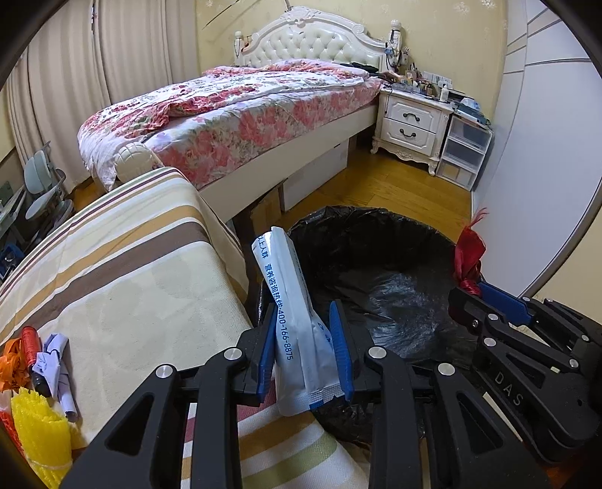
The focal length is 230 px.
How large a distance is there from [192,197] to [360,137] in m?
1.871

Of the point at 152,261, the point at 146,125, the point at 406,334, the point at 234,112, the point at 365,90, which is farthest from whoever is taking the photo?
the point at 365,90

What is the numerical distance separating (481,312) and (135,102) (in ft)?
7.180

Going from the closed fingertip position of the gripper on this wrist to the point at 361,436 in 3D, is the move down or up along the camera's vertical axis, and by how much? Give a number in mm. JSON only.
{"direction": "down", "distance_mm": 104}

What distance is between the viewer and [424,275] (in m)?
0.300

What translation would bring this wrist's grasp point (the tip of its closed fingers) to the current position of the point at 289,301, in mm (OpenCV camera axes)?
(-6, -12, -25)

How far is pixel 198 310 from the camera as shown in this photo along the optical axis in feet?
0.439

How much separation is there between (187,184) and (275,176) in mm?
684

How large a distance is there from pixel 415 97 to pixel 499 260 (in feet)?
4.056

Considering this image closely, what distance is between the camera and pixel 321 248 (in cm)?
29.9

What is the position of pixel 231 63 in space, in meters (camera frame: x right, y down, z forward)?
(-0.926, -2.409, 2.088)

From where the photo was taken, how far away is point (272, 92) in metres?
0.701

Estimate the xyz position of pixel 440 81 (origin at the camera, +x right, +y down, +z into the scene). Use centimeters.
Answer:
(111.2, -140.3, 123.4)

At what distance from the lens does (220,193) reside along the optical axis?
694 millimetres

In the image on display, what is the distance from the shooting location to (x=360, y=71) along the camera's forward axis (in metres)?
1.147

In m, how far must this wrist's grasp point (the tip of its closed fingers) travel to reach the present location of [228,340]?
0.047

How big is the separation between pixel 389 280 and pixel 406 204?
107.4cm

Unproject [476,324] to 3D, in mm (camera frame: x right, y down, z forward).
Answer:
(99, 41, 101)

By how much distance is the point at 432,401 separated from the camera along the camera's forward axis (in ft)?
0.193

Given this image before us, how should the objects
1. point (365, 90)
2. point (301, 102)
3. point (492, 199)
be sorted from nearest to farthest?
point (301, 102), point (492, 199), point (365, 90)

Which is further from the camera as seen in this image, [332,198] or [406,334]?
[332,198]

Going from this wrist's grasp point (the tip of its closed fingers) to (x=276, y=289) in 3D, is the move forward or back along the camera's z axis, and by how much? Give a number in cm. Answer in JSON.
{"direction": "back", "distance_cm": 2.2}

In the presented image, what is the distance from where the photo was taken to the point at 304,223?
0.883 feet

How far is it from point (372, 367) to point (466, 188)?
6.186ft

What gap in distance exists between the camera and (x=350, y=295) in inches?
13.13

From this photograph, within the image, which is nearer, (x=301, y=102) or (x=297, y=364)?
(x=297, y=364)

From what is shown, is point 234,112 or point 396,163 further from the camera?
point 396,163
